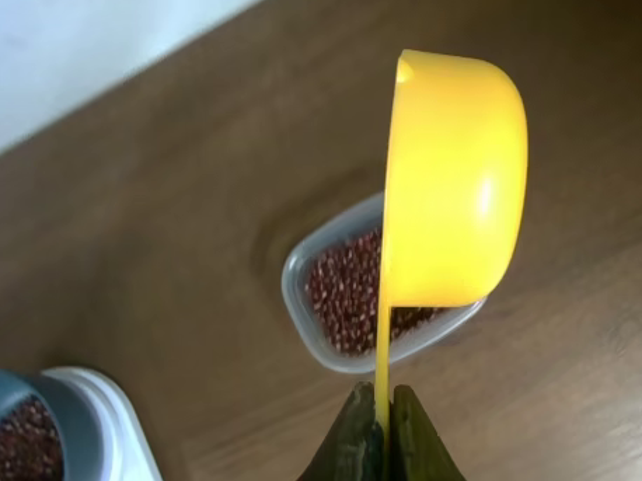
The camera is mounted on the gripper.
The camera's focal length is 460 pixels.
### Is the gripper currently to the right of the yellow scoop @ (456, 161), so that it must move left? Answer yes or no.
no

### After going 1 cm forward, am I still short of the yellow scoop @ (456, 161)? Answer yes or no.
yes

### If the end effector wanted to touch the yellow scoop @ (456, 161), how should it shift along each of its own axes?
1.5 cm to the right, 4.5 cm up, 2.4 cm forward

